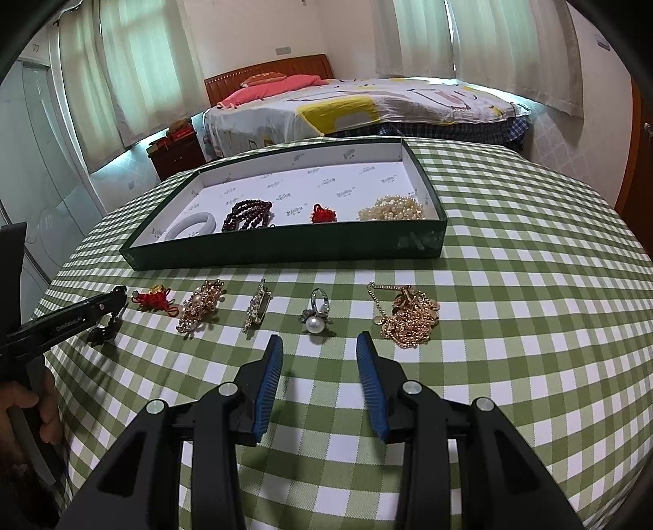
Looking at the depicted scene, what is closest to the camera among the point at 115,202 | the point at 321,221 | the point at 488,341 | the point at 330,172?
the point at 488,341

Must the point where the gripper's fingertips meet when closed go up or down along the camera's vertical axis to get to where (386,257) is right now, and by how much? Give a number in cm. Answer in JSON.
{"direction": "up", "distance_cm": 5.4}

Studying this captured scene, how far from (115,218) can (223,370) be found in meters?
0.573

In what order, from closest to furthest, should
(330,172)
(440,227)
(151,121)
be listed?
(440,227) → (330,172) → (151,121)

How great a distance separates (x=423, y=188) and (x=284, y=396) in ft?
0.678

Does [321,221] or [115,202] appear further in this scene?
[115,202]

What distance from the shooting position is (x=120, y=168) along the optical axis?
168.6 cm

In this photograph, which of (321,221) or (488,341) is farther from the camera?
(321,221)

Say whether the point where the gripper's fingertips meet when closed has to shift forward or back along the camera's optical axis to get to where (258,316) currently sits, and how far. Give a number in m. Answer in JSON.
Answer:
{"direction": "forward", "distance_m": 0.039}

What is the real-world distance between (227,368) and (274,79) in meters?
2.376

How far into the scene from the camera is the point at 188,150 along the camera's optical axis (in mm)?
1728

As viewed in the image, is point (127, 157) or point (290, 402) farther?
point (127, 157)

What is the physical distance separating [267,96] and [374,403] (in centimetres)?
220.4

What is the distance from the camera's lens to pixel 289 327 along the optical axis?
0.519ft

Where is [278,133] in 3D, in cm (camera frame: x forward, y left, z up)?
(59.0, 10.6, 39.7)

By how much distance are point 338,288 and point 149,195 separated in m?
0.550

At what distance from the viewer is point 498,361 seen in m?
0.113

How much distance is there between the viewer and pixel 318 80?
1.720m

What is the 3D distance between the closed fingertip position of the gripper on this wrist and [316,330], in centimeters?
1.6

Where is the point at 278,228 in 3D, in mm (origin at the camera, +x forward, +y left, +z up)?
(175, 29, 37)

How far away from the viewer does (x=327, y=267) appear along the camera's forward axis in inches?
7.52

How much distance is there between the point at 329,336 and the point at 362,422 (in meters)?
0.056

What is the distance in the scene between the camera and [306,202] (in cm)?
26.5

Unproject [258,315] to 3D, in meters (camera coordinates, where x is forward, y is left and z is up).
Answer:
(0.168, 0.041, -0.024)

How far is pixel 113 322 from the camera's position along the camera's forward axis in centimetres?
19.0

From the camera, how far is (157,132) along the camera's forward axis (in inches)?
66.43

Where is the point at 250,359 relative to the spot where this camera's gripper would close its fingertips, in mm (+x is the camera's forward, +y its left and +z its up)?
(17, 43, -13)
